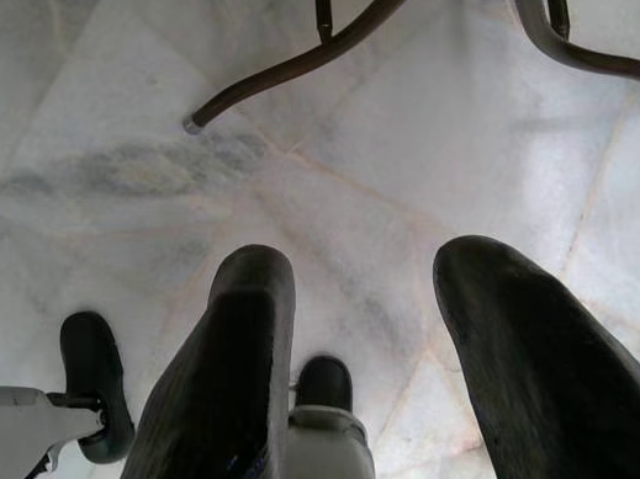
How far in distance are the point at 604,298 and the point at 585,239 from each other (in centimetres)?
7.8

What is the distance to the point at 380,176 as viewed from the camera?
0.65 m

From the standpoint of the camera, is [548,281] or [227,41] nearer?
[548,281]

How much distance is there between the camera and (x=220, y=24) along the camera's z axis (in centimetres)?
68.0

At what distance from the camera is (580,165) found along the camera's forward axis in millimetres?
646

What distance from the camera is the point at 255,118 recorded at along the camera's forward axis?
665mm

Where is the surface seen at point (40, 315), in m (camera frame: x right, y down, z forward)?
(-0.380, 0.104, 0.656)

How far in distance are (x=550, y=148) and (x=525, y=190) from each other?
64mm

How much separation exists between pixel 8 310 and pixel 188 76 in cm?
40.6

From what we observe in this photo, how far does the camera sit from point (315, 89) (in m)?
0.66

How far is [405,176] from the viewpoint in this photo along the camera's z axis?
0.65m

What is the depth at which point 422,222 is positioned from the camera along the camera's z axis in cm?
64.4

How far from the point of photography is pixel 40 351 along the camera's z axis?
0.65 metres

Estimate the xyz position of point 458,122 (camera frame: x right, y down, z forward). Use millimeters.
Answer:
(181, -154, 654)

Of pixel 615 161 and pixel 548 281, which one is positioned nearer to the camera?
pixel 548 281

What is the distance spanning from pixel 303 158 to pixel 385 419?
352mm

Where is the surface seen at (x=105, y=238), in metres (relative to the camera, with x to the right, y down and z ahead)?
(-0.292, -0.002, 0.660)

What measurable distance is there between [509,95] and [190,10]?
17.83 inches

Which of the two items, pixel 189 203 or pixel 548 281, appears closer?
pixel 548 281

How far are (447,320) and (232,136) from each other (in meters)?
0.60

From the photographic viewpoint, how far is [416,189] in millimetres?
648
